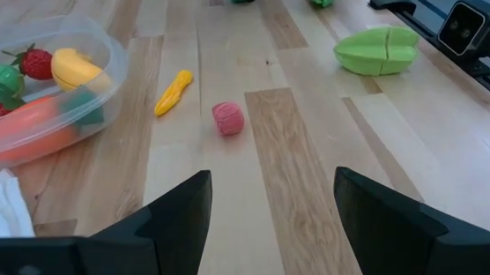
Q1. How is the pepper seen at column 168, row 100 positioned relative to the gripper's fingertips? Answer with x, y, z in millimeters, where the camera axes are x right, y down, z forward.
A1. (-84, -49, 165)

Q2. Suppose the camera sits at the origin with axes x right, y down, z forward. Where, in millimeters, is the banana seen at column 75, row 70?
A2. (-159, -57, 265)

